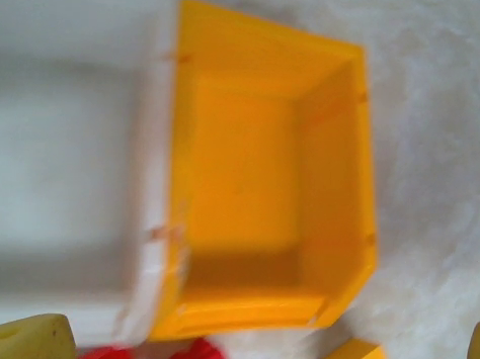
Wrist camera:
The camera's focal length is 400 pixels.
Picture the gripper moving 0.3 m forward the way it points: would its fingertips end up past the white bin near (63, 65)? (yes/no)
Yes
what move in the camera's directions, left/right, up/down and forward/back, gets the white bin near (63, 65) to where the orange bin near (271, 234) is? A rough figure will do.
Right: 0.13 m; down: 0.11 m; forward: 0.04 m
